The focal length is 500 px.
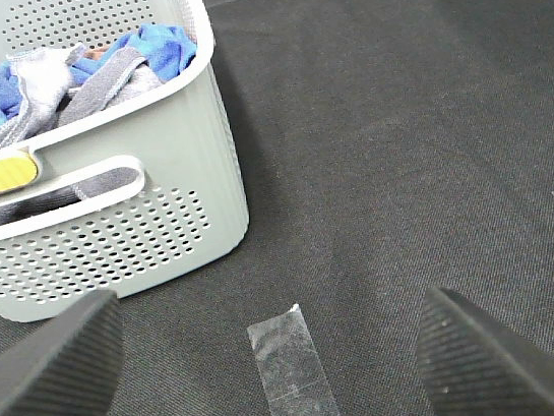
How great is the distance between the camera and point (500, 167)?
1.485 ft

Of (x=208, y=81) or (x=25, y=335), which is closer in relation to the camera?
(x=208, y=81)

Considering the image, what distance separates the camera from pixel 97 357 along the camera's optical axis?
0.341ft

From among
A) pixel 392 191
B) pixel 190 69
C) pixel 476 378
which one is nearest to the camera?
pixel 476 378

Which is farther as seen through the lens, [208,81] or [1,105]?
[1,105]

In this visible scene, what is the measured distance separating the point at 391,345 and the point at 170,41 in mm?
357

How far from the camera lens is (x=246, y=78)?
0.589 meters

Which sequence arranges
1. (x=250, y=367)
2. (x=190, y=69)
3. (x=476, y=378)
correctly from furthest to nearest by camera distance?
(x=250, y=367)
(x=190, y=69)
(x=476, y=378)

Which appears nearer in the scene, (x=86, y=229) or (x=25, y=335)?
(x=86, y=229)

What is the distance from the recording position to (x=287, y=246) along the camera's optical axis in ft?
1.421

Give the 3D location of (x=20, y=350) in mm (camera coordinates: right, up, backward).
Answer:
(-44, -25, -88)

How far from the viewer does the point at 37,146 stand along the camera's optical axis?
0.273 m

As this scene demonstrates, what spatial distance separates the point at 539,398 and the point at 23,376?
7.8 centimetres

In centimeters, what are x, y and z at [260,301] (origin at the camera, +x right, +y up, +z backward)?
(-1.3, -7.5, -40.5)

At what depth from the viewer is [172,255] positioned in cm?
39.6

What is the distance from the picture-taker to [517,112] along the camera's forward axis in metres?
0.491

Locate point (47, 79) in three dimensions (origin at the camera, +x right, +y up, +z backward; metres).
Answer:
(-0.189, 0.106, -0.410)

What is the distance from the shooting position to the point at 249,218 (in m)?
0.458

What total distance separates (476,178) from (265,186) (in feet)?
0.622

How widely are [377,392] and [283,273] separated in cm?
11.7

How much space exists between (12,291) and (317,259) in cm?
23.5

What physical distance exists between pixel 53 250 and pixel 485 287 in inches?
12.42

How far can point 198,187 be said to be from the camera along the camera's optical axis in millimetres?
354
